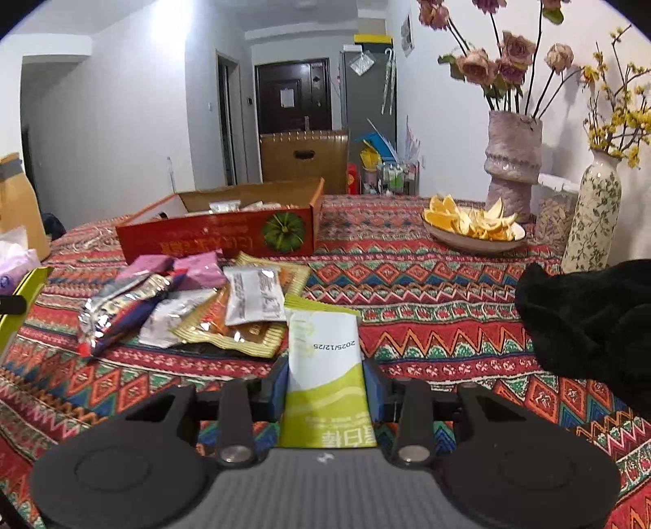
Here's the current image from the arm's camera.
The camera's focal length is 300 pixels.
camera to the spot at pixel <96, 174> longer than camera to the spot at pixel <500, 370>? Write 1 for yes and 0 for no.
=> 1
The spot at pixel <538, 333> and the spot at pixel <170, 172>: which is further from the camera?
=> The spot at pixel <170, 172> is deeper.
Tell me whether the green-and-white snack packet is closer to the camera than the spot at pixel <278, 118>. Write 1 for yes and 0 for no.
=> 1
